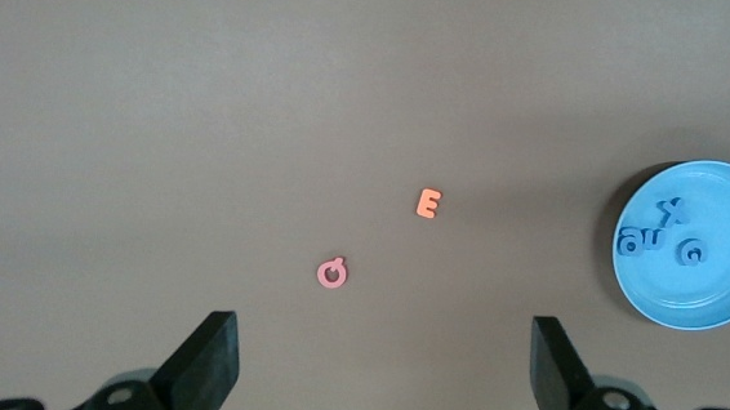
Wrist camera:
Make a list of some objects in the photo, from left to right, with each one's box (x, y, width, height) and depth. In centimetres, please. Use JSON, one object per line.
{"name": "pink letter", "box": [317, 257, 30, 32], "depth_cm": 57.7}
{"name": "orange letter", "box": [417, 188, 25, 31], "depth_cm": 56.9}

